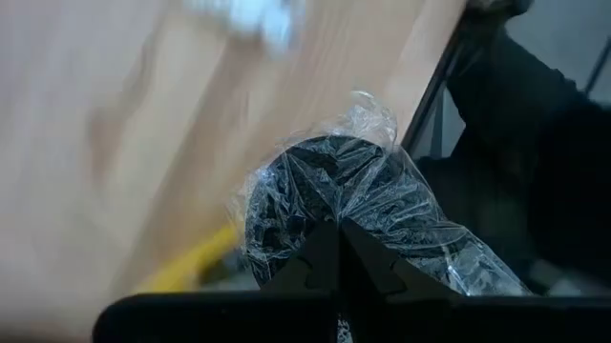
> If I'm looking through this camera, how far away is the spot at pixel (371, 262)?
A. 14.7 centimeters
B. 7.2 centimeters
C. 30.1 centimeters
B
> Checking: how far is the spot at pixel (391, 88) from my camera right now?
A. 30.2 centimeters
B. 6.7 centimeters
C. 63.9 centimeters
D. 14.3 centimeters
A
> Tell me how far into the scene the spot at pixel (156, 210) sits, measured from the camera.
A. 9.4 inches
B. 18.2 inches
A
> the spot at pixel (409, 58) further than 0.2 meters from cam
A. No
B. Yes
B
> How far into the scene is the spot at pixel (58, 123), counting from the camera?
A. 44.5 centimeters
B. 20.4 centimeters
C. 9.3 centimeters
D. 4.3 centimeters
B
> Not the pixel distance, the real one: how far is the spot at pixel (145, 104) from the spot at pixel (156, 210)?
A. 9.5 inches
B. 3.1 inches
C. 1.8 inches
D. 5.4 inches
B
